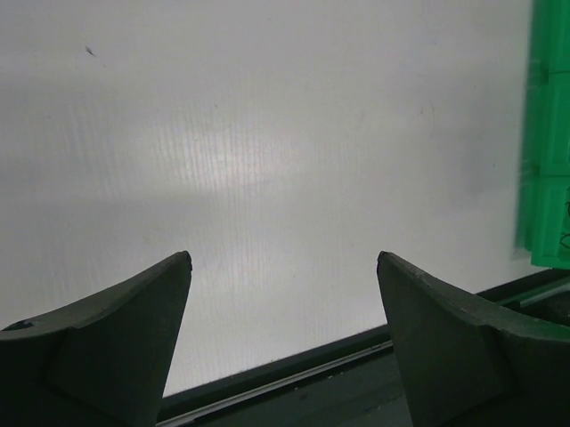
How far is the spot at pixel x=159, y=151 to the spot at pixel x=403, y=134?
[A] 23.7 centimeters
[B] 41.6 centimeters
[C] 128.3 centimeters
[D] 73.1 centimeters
[A] 23.7 centimeters
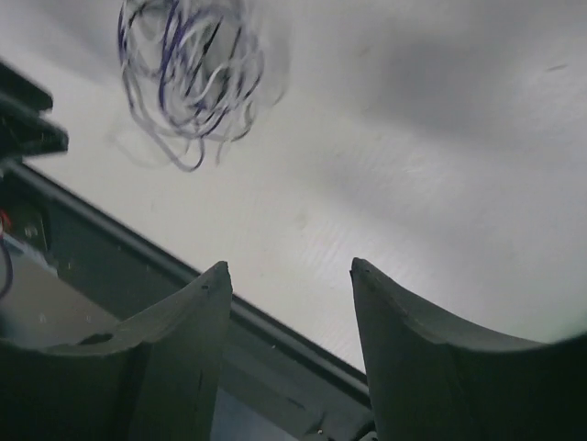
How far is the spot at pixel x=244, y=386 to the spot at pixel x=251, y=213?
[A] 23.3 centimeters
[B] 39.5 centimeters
[A] 23.3 centimeters
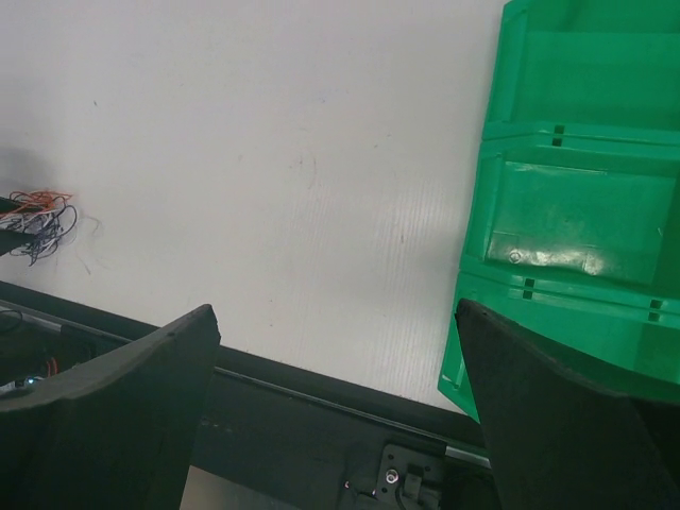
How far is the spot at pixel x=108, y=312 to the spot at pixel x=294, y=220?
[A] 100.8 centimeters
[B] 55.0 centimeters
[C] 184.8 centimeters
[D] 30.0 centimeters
[D] 30.0 centimeters
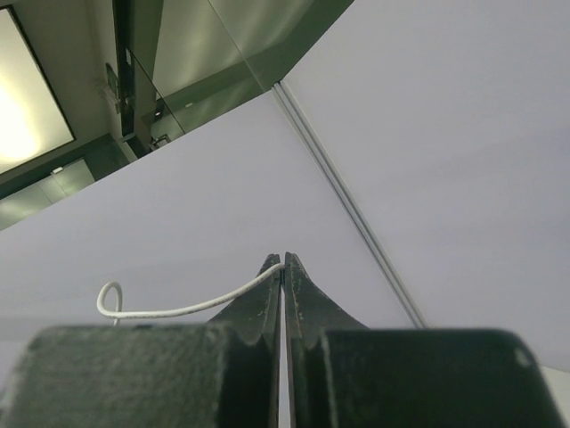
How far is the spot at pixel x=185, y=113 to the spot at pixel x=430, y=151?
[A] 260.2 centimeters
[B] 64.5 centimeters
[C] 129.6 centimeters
[A] 260.2 centimeters
